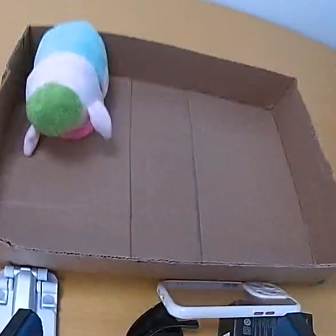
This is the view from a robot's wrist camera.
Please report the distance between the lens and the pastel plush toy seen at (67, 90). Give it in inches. 14.5 inches.
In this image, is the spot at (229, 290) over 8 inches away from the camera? Yep.
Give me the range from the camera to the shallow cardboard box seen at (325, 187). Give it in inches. 17.8 inches.
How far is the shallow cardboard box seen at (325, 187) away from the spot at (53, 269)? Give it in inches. 14.2 inches.
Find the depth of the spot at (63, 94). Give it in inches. 14.4 inches.
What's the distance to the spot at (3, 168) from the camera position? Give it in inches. 15.5 inches.
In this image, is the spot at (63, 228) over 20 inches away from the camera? Nope.
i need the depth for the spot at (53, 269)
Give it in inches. 13.4 inches.
